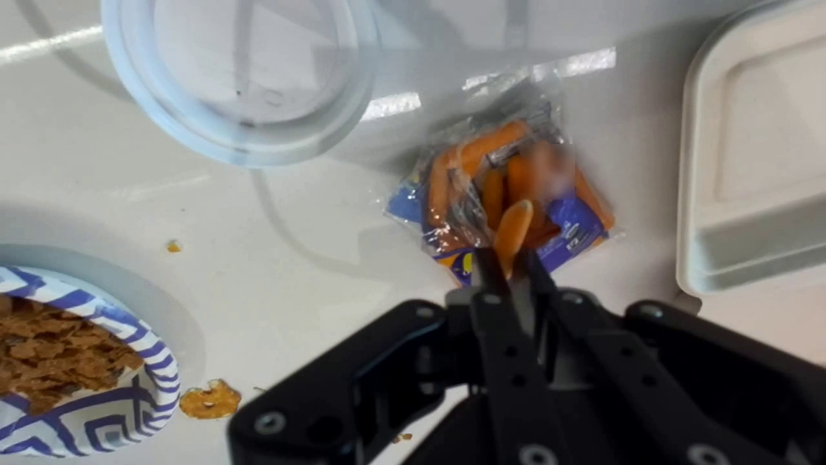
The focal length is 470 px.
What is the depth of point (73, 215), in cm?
22.3
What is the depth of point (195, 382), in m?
0.310
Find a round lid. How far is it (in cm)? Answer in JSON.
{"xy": [245, 72], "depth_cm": 18.9}
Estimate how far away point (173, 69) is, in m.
0.184
